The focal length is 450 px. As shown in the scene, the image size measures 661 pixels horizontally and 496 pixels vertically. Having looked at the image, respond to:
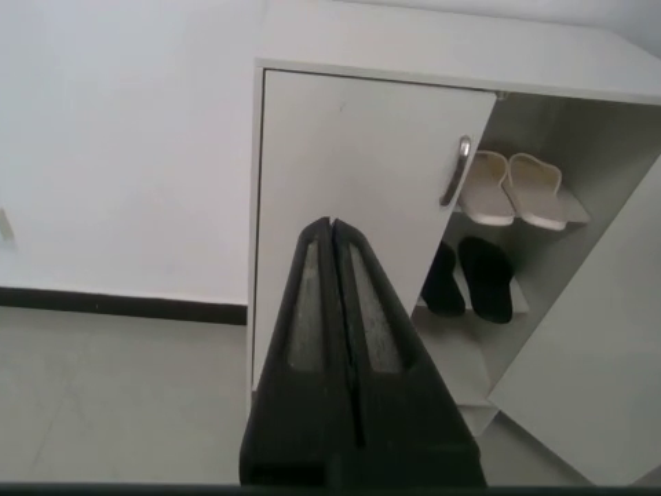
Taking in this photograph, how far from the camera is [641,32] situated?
28.29 inches

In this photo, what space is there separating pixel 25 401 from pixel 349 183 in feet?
2.746

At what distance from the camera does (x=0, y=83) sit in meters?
0.695

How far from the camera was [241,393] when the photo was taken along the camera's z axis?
0.962 metres

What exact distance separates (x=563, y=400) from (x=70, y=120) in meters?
0.959

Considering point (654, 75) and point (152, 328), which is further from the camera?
point (152, 328)

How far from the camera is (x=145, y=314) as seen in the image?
1049 mm

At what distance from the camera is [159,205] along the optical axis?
86.2 centimetres

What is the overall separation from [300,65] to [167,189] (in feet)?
1.641

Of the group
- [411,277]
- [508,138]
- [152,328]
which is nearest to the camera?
[411,277]

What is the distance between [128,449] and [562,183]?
0.911 metres

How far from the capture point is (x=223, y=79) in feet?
2.335

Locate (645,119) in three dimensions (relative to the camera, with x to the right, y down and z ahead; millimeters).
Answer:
(388, -159, 594)

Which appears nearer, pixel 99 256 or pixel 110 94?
pixel 110 94

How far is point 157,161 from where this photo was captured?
0.799m

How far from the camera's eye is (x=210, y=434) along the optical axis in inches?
35.07

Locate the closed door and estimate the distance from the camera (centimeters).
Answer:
[365, 207], 54.7 centimeters

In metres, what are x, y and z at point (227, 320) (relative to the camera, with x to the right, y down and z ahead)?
(-0.250, 0.173, 1.070)
